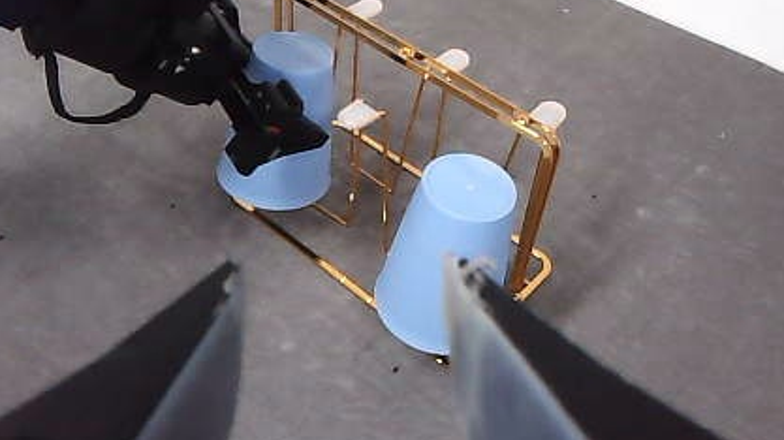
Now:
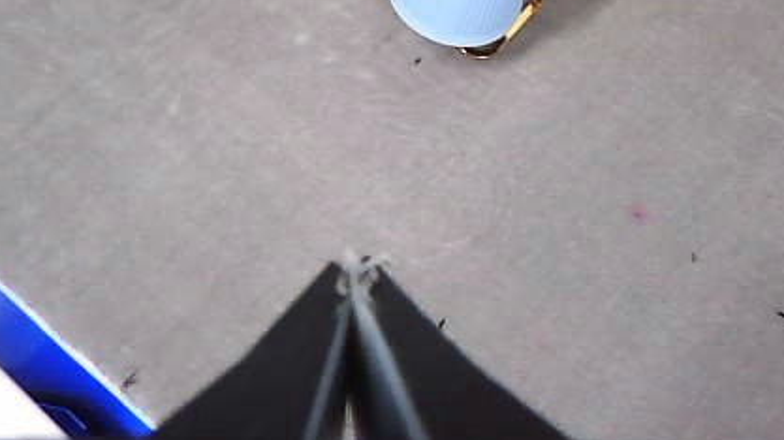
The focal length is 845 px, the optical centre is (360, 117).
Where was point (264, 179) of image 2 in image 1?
out of view
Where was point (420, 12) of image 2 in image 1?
[397, 323]
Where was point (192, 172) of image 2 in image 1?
out of view
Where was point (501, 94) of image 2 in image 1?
hidden
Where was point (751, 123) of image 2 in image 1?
out of view
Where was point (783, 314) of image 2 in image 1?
out of view
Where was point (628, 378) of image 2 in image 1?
out of view
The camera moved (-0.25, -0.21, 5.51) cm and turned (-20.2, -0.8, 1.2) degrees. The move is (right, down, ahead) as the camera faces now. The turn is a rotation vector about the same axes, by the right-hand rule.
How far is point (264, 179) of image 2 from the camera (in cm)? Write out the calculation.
In image 1: out of view, so can't triangulate
Estimated depth ≈ 48.2 cm
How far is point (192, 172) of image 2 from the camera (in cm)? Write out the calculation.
In image 1: out of view, so can't triangulate
Estimated depth ≈ 48.1 cm
